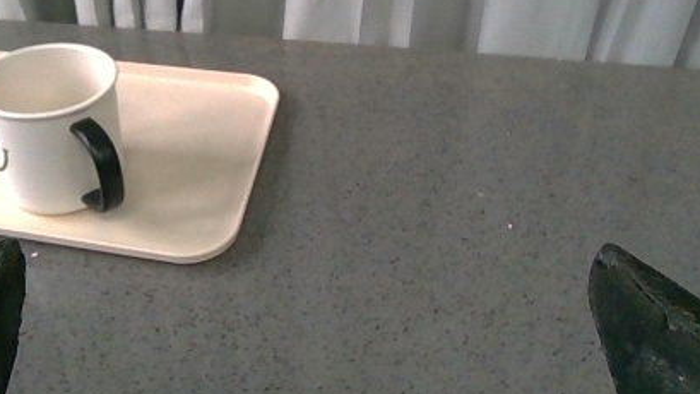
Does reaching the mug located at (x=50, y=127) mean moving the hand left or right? left
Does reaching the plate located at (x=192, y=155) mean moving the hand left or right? left
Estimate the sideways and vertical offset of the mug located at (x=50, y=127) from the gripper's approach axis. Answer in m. left: 0.134, down: 0.151
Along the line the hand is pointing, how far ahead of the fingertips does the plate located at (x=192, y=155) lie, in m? 0.362
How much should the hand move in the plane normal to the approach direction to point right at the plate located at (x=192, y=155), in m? left: 0.055, down: 0.224
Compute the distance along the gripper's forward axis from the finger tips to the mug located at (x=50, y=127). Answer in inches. 11.1
